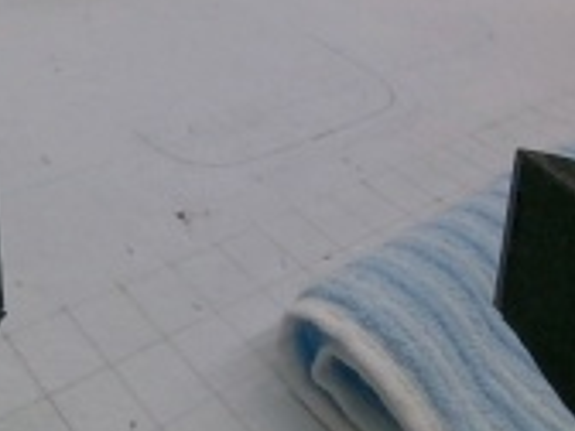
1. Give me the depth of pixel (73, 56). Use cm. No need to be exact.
34 centimetres
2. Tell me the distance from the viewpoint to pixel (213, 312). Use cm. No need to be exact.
23 centimetres
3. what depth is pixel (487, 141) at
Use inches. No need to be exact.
14 inches
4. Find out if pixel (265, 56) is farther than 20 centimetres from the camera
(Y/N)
Y
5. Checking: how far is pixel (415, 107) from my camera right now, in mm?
371 millimetres
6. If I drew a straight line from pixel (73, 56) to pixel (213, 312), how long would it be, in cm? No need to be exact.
17 centimetres
